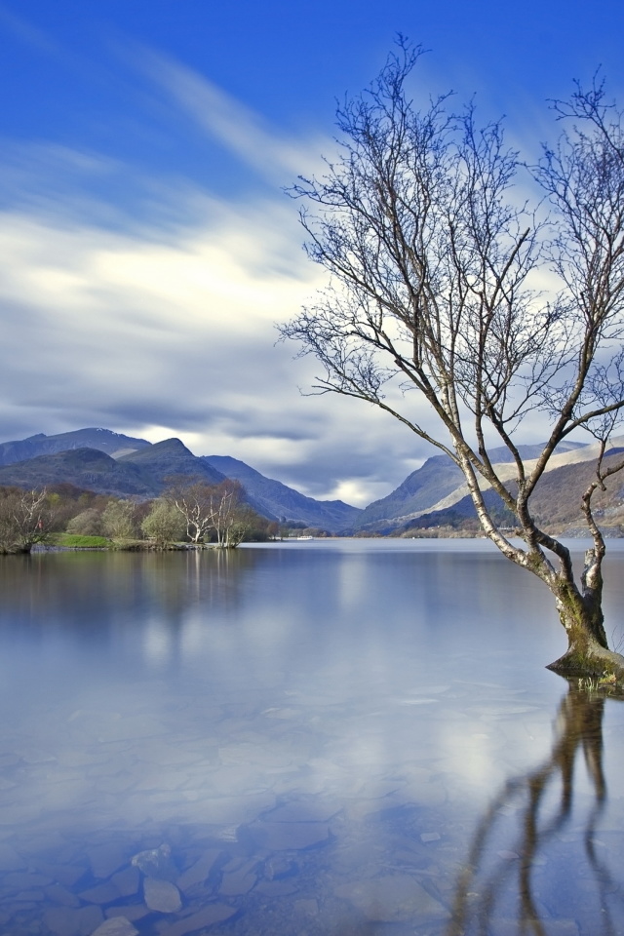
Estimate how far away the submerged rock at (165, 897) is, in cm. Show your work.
Edges: (143, 895), (181, 895)
Physical span: about 28.4 cm
Apparent span = 181 - 143 = 38 px
Focal length: about 670 px
Distance from the camera = focal length * physical span / apparent span = 670 * 28.4 / 38 = 500.7 cm
